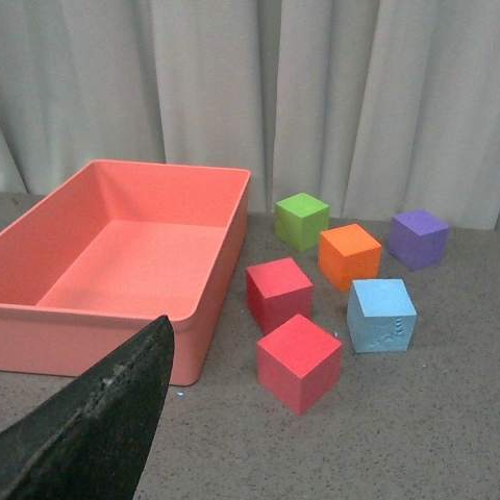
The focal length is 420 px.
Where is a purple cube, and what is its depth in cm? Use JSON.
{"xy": [418, 234], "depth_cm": 56.9}
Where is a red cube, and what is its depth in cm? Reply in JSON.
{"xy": [300, 354], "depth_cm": 38.0}
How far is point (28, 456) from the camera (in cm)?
5.9
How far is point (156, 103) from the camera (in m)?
0.66
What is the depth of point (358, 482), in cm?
34.1
